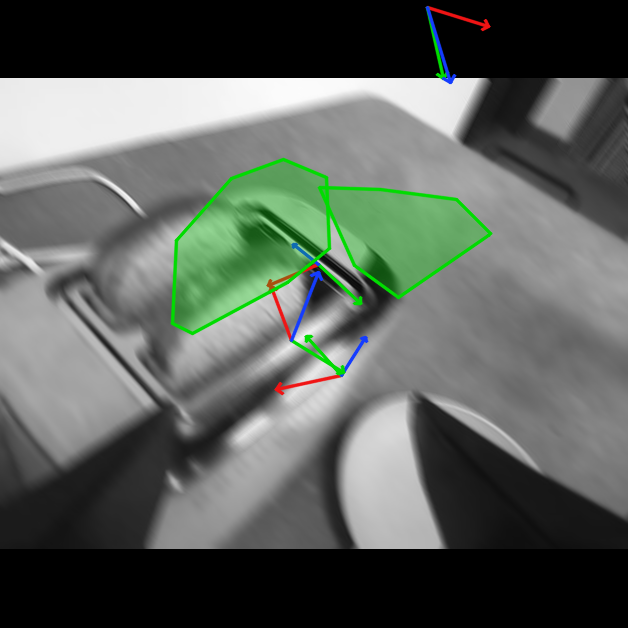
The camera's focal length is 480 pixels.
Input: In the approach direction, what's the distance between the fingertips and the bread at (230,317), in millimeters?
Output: 132
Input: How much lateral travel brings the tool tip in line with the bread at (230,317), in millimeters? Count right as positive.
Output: -36
